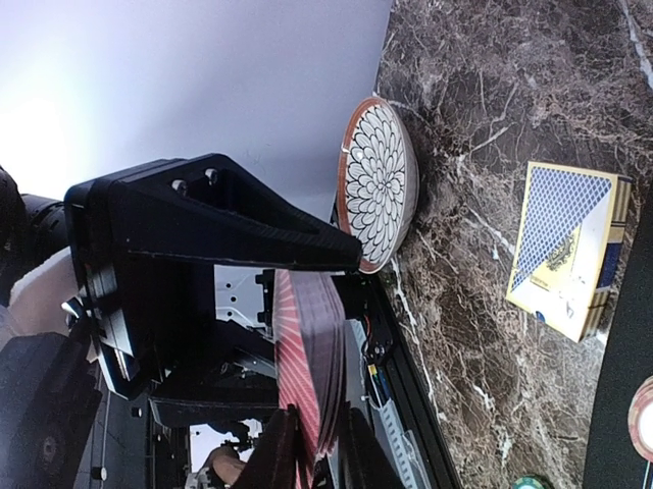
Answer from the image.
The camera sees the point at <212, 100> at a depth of 45.8cm.
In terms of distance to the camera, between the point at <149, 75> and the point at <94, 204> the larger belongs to the point at <149, 75>.
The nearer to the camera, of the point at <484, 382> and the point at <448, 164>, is the point at <484, 382>.
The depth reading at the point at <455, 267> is 29.2cm.
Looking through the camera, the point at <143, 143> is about 47.6cm away.
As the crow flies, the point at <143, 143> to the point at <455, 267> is 46.4cm.
